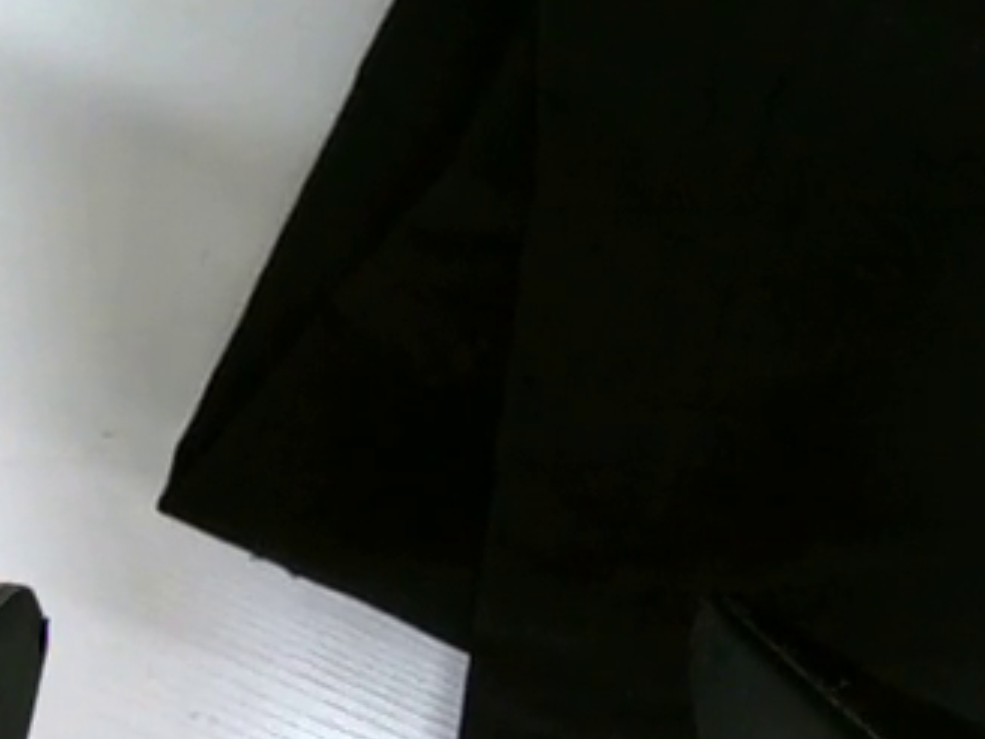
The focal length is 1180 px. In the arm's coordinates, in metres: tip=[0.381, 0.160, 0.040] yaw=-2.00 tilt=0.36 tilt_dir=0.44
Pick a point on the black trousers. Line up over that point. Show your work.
Black trousers: at (839, 214)
Going straight down, the gripper lands at: (385, 556)
Offset right in the picture: about 0.045 m
Offset up in the picture: about 0.057 m
Picture right, in the arm's axes = (cos(yaw), sin(yaw)) = (cos(-2.00), sin(-2.00)) = (-0.416, -0.909)
Picture up, in the arm's axes = (-sin(yaw), cos(yaw)) = (0.909, -0.416)
Move = offset right * picture right + offset up * picture up = 0.045 * (-0.416, -0.909) + 0.057 * (0.909, -0.416) = (0.033, -0.065) m
Goal = tip + move = (0.381, 0.160) + (0.033, -0.065) = (0.414, 0.095) m
Length of the move = sqrt(0.033^2 + (-0.065)^2) = 0.073 m
Lined up to begin with (within 0.02 m)? 0.073 >= 0.02, so no
